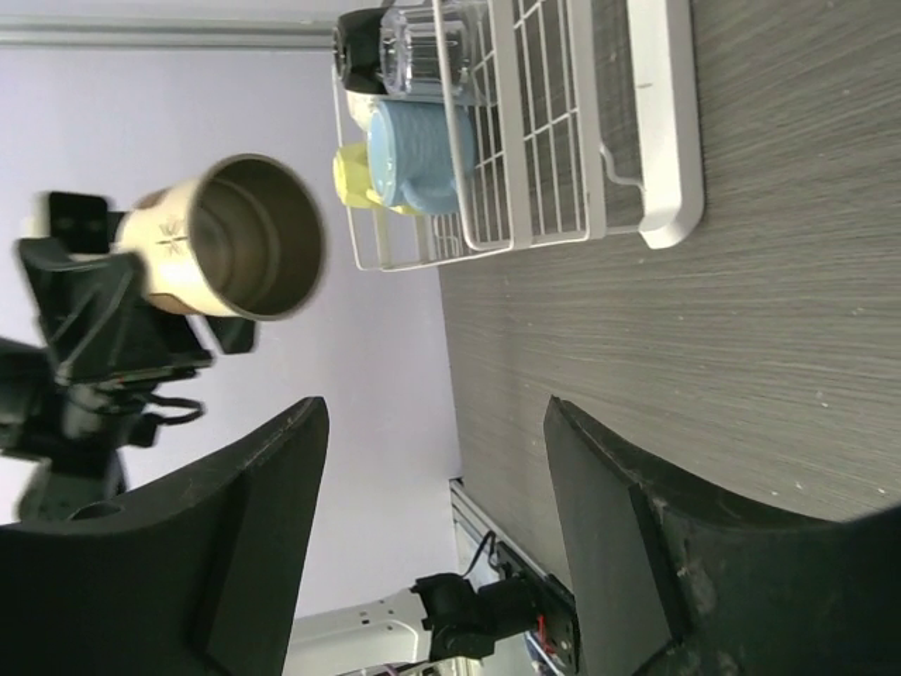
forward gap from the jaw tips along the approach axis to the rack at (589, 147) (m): 0.240
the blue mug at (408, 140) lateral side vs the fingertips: left
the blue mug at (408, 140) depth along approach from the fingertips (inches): 15.2
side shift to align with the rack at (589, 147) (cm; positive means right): +9.5
